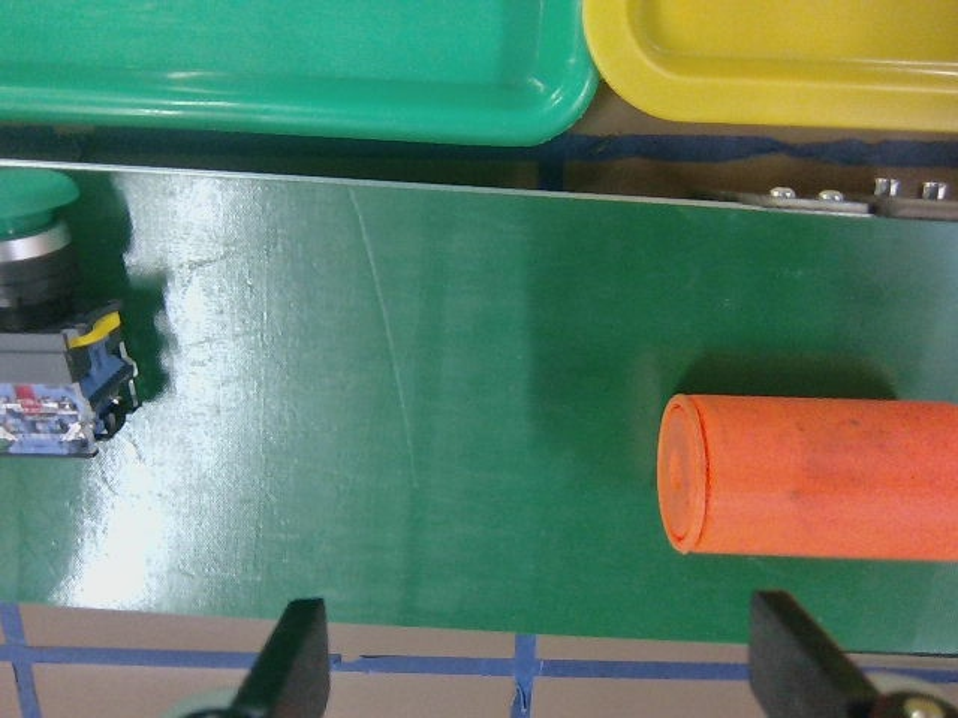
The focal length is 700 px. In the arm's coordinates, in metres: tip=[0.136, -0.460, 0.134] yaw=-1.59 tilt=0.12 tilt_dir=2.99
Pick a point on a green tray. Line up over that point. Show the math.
Green tray: pixel (430, 71)
Spot straight below the gripper: (521, 489)
Offset right in the image ≈ -0.030 m
Offset up in the image ≈ 0.137 m
Image right, in the arm's axes = (cos(yaw), sin(yaw)) = (cos(-1.59), sin(-1.59)) = (-0.019, -1.000)
Image up, in the arm's axes = (-sin(yaw), cos(yaw)) = (1.000, -0.019)
Move = offset right × image right + offset up × image up = -0.030 × (-0.019, -1.000) + 0.137 × (1.000, -0.019) = (0.138, 0.027) m
Goal = tip + move = (0.136, -0.460) + (0.138, 0.027) = (0.274, -0.433) m
Distance to move = √(0.138² + 0.027²) = 0.141 m
Lined up already (within 0.02 m)? 0.141 ≥ 0.02, so no
